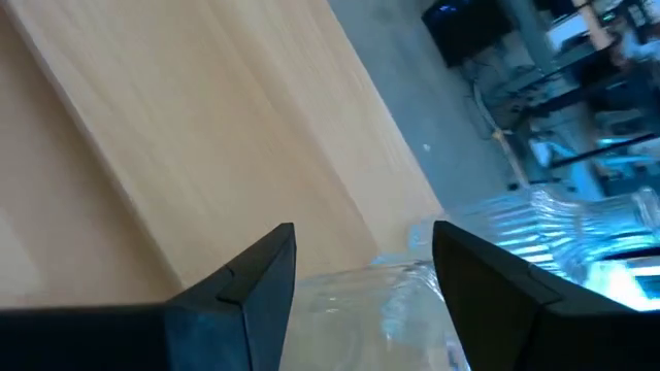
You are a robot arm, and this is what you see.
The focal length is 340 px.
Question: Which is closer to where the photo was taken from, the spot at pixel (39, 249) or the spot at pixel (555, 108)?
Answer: The spot at pixel (39, 249).

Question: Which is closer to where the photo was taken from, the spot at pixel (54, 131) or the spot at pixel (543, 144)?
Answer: The spot at pixel (54, 131).

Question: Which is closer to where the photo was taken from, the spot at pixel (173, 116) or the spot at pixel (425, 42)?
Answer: The spot at pixel (173, 116).

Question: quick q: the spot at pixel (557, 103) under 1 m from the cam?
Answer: No.

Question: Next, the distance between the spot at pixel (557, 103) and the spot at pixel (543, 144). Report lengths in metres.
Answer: Approximately 0.33 m.

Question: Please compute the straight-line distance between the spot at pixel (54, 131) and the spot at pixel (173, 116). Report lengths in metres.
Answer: Approximately 0.06 m.

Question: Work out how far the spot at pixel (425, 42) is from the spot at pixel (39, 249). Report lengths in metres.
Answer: Approximately 2.47 m.

